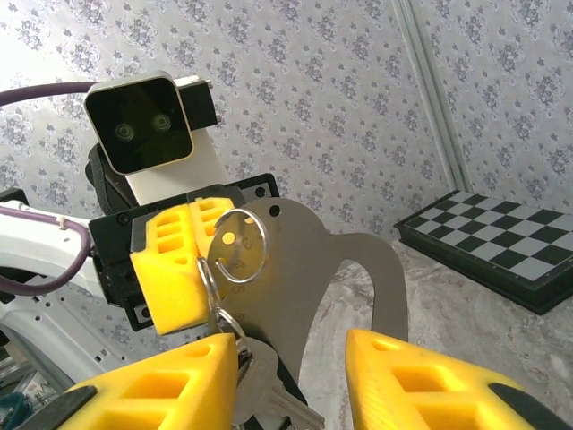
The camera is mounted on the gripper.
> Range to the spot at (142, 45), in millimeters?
666 millimeters.
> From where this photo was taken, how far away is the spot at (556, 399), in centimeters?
37.4 centimeters.
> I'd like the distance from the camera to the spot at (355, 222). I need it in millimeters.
851 millimeters.
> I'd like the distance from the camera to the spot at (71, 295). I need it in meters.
0.723 meters.
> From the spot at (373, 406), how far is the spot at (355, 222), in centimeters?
80.0 centimeters.
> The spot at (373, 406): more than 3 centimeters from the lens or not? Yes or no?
Yes.
